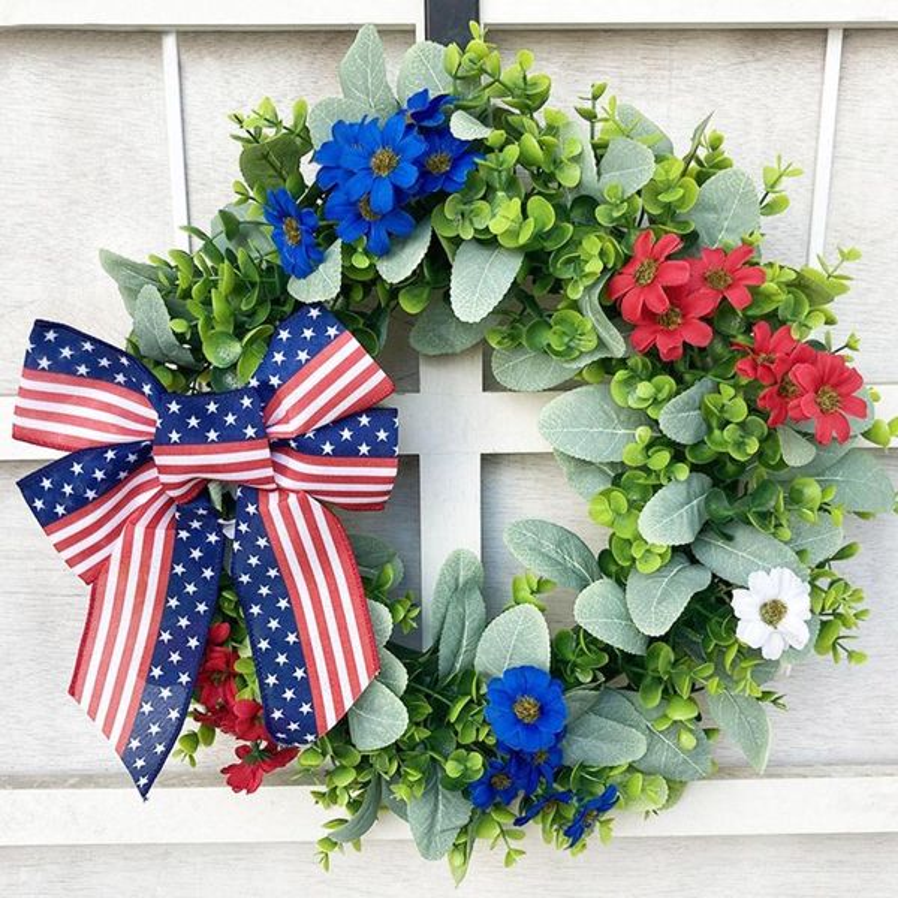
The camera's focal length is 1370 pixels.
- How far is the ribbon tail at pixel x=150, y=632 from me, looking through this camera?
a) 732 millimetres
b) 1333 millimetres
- a)
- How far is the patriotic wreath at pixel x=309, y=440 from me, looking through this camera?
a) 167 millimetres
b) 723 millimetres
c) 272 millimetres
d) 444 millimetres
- b)
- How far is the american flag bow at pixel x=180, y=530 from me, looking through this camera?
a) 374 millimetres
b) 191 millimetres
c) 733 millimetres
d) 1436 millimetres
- c)
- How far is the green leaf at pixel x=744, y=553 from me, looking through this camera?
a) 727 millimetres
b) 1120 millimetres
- a)
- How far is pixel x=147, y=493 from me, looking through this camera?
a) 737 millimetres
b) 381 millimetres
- a)
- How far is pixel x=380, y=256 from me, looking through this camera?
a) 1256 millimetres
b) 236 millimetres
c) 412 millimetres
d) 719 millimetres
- d)
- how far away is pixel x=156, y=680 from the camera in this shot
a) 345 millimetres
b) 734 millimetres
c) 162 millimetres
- b)
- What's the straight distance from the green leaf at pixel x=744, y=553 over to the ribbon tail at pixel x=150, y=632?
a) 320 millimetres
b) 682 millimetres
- a)
